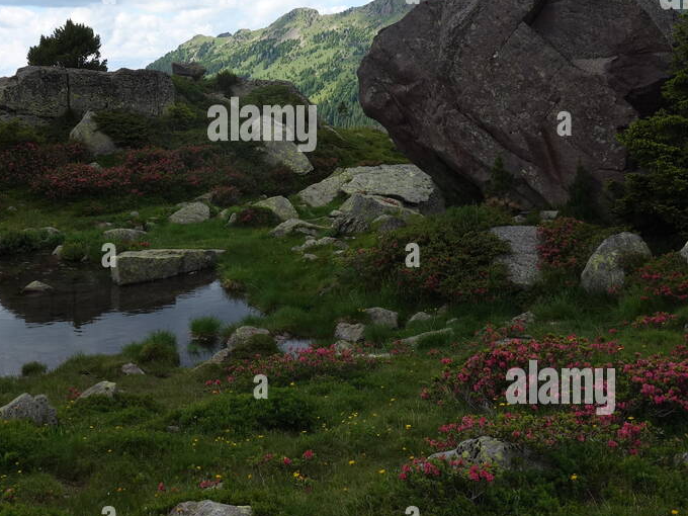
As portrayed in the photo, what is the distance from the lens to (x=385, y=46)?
104 ft

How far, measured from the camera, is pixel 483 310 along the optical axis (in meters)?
22.5

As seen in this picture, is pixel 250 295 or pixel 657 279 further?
pixel 250 295

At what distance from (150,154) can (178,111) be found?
10.5 metres

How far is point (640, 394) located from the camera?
13637 mm

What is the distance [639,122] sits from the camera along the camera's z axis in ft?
79.1

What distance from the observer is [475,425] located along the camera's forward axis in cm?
1269

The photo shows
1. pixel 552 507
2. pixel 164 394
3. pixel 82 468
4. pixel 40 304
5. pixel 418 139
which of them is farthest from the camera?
pixel 418 139

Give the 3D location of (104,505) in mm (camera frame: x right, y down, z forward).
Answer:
(-3536, 3607, 10852)

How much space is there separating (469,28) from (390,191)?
57.1 ft

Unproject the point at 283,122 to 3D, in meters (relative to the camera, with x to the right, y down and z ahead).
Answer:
(-5.08, -11.32, 59.96)

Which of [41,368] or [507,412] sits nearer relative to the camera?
[507,412]

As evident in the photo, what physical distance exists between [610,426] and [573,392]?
1.78 metres

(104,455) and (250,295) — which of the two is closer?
(104,455)

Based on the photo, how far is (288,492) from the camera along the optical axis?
11.1 m

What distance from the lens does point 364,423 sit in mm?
14313

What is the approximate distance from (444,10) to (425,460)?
2396 centimetres

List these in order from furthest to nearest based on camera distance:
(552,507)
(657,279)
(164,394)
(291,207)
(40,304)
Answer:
(291,207)
(40,304)
(657,279)
(164,394)
(552,507)

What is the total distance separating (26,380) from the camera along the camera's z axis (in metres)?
19.1

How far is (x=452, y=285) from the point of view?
2355 cm

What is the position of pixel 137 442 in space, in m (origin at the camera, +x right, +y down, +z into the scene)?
(-3.76, 3.30, 13.26)

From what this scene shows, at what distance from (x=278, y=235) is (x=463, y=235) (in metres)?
12.7

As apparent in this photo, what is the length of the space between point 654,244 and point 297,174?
31.9 metres
